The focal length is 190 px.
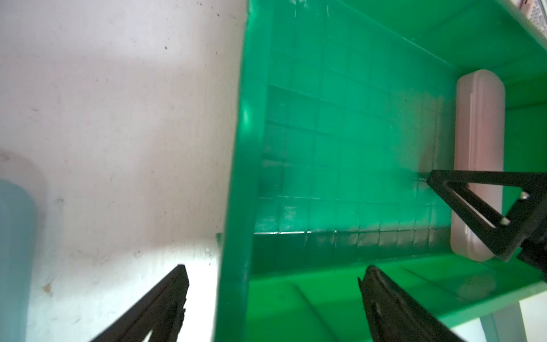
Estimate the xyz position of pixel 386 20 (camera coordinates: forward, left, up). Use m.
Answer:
(0.178, -0.104, 0.129)

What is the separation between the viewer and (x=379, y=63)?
186mm

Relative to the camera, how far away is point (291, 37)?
149 millimetres

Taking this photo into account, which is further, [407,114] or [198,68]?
[407,114]

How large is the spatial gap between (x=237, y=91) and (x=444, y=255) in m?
0.285

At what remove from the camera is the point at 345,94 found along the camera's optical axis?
0.170 metres

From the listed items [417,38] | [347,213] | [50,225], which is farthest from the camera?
[417,38]

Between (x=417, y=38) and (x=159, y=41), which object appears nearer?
(x=159, y=41)

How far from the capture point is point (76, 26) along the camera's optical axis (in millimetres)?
101

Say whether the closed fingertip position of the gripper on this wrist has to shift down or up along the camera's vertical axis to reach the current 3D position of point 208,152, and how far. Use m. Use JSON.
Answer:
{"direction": "up", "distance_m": 0.060}

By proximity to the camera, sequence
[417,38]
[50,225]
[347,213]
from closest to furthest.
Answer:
[50,225], [347,213], [417,38]

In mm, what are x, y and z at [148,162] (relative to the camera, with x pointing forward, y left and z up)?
(114, 75, 3)

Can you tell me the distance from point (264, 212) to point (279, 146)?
0.048 meters

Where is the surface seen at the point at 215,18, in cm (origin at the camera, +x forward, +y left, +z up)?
(12.8, 4.0, 9.4)

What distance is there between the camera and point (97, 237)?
106mm

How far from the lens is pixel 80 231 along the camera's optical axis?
0.337ft

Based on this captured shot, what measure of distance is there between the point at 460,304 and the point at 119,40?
28.2 cm

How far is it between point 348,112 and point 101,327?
219mm

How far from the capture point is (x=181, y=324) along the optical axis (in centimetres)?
9.4

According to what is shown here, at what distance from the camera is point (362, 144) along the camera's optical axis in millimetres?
178

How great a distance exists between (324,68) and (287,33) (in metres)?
0.039

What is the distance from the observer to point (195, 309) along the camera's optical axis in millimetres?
126

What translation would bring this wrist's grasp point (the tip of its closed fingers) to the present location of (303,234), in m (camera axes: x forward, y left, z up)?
(0.061, -0.024, 0.000)

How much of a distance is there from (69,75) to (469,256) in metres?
0.377

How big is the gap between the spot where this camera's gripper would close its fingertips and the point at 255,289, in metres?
0.048

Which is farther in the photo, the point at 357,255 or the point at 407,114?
the point at 407,114

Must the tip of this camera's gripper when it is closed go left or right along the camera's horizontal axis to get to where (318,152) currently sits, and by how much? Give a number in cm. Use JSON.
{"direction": "right", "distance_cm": 3.7}
